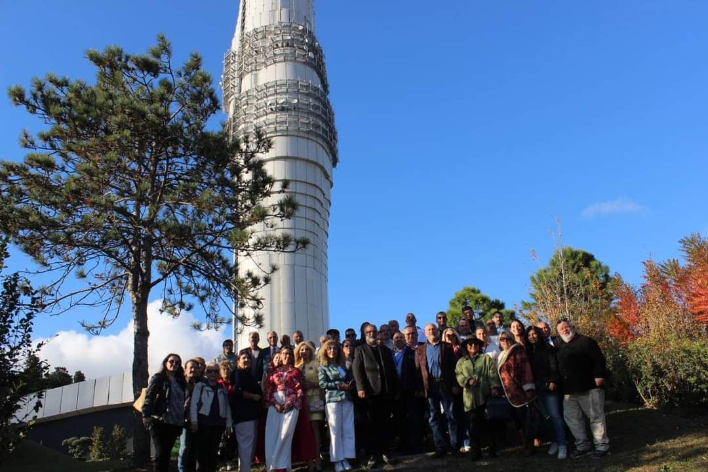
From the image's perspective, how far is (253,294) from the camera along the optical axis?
1129 cm

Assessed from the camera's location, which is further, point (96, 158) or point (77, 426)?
point (77, 426)

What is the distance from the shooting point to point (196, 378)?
302 inches

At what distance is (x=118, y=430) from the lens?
1794 centimetres

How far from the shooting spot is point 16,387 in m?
7.29

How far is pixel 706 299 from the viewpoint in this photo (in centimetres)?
2214

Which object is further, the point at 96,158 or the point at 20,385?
the point at 96,158

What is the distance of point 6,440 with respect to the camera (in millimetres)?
7062

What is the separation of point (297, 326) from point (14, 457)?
817cm

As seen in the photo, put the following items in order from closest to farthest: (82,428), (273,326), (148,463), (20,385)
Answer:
1. (20,385)
2. (148,463)
3. (273,326)
4. (82,428)

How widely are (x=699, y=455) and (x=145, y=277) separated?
8.82 m

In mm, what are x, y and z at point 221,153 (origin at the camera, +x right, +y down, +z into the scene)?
(-2358, -1461, 10438)

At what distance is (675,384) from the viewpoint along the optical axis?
9750 mm

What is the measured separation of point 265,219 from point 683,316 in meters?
14.2

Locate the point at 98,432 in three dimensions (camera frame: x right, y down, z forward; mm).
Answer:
(-7795, 6014, 17938)

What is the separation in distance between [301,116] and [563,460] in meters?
15.1

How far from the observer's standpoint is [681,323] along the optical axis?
16781 millimetres

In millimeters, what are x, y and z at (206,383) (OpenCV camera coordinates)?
(-1907, 1907, 7578)

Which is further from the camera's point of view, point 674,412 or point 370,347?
point 674,412

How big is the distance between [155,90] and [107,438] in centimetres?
1431

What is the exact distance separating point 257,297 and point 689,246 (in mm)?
23269

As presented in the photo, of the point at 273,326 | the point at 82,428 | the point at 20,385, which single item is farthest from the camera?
the point at 82,428

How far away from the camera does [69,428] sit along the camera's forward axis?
20969 mm
